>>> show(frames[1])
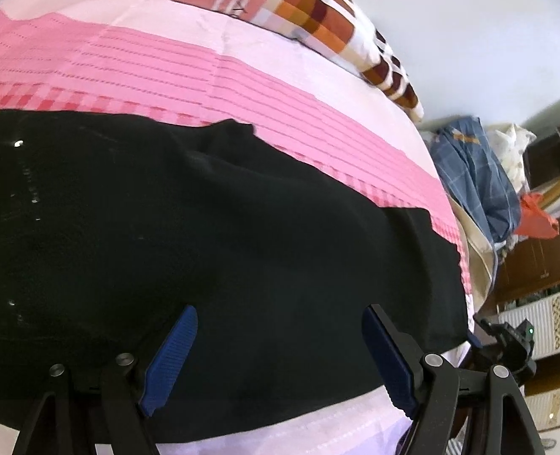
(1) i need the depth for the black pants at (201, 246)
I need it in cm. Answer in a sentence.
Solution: That's 15.1 centimeters.
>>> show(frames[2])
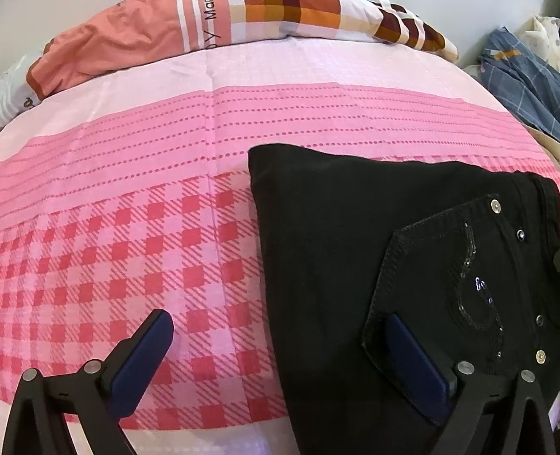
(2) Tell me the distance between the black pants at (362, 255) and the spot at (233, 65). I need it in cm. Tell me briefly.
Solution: ~28.9 centimeters
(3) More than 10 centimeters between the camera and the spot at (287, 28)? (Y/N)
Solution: Y
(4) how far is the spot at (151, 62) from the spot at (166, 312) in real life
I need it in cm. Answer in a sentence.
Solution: I'd say 36.8 centimeters.
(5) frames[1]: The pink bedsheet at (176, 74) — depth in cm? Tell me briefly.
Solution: Close to 21.3 centimeters.
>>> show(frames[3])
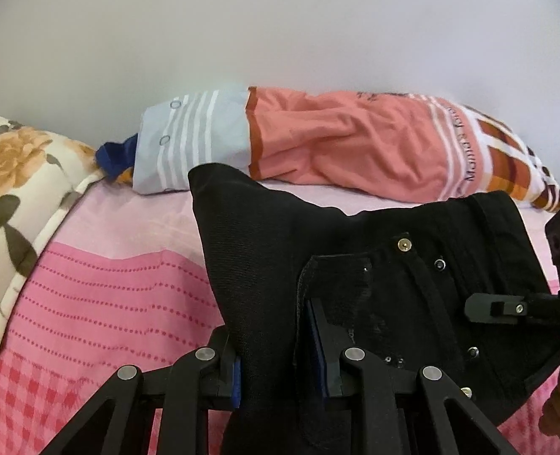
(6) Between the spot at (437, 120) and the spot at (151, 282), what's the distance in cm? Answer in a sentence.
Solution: It comes to 42.0 centimeters.
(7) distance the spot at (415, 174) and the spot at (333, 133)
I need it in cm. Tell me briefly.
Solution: About 12.6 centimeters.
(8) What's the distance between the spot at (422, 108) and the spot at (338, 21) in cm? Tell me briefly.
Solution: ~18.3 centimeters
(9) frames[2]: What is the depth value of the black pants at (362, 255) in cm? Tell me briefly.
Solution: About 12.0 centimeters from the camera.
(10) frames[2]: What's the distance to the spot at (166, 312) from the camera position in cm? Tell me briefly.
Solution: Roughly 10.9 centimeters from the viewpoint.
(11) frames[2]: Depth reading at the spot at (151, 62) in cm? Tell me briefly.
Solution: Roughly 29.4 centimeters from the viewpoint.
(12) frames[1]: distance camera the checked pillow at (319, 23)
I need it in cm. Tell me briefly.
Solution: 35.6 centimeters or so.
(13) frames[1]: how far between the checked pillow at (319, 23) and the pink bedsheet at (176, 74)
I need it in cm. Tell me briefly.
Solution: ~31.0 centimeters
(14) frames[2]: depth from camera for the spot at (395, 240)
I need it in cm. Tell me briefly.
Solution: Maybe 12.1 centimeters.
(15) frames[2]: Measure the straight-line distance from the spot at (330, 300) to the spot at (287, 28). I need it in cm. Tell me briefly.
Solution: Estimated: 41.3 centimeters.
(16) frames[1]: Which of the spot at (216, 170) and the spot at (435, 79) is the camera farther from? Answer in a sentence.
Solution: That would be the spot at (435, 79).
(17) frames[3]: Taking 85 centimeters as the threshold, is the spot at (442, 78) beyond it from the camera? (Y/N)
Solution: N
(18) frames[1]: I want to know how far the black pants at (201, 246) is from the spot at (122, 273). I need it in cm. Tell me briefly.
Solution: Somewhere around 5.1 centimeters.
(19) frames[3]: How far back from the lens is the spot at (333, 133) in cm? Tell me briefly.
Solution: Roughly 29.4 centimeters.
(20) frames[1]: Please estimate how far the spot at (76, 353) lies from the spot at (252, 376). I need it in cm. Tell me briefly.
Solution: Somewhere around 10.6 centimeters.
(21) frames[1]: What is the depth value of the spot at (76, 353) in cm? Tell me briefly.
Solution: Maybe 9.0 centimeters.
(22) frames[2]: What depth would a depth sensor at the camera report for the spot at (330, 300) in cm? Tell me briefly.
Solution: 11.1 centimeters or so.
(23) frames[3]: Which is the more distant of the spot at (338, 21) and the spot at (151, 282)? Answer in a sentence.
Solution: That's the spot at (338, 21).
